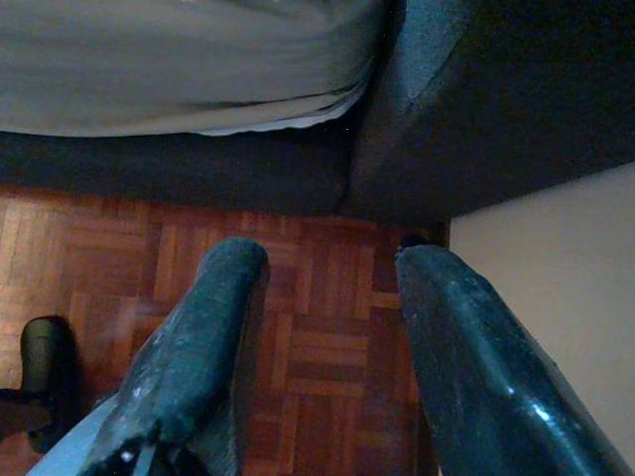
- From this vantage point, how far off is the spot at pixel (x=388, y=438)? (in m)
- ~0.706 metres
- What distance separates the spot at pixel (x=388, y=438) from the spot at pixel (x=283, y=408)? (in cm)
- ~19.4 centimetres
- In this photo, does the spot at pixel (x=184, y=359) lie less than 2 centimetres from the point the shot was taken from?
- No
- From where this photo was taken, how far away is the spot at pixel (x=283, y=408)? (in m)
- ~0.699 metres
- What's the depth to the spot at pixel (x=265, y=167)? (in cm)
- ~49.5 centimetres
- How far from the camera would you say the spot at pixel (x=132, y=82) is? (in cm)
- ~35.0 centimetres
